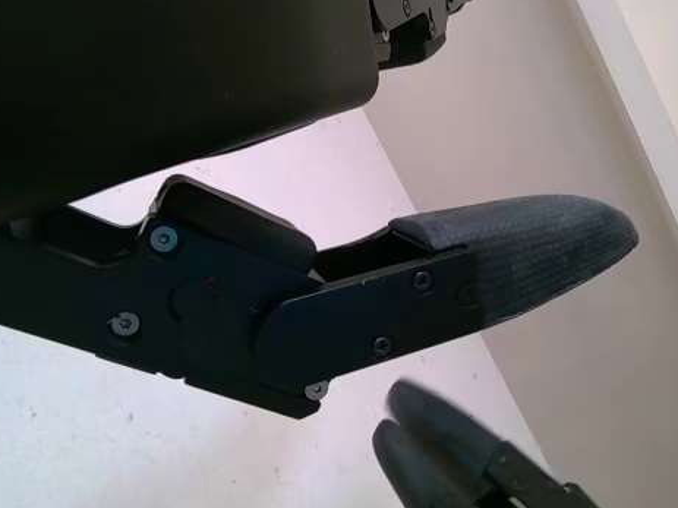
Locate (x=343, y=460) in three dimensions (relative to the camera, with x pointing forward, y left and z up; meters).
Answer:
(0.357, -0.003, -0.126)

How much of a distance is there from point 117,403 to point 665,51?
52.4 cm

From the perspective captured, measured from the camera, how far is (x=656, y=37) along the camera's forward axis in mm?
501

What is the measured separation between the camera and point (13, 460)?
19.6 centimetres

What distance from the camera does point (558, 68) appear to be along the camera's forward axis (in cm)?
51.5

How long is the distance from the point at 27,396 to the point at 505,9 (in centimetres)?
48.4

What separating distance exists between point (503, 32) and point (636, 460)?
47.2 centimetres

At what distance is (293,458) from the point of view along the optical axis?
0.320 m

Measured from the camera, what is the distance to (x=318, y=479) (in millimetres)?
331

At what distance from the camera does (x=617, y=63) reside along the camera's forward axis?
0.495 meters

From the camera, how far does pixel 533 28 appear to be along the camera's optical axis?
0.508m

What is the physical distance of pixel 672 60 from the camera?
50.5 centimetres

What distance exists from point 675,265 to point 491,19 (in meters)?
0.290

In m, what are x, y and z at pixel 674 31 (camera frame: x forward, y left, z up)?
(0.496, -0.295, 0.196)

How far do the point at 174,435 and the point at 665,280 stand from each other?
1.610ft

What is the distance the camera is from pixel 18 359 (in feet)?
0.695

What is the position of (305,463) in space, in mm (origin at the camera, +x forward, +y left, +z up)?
(327, 19, -117)

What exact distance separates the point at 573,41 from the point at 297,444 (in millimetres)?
415
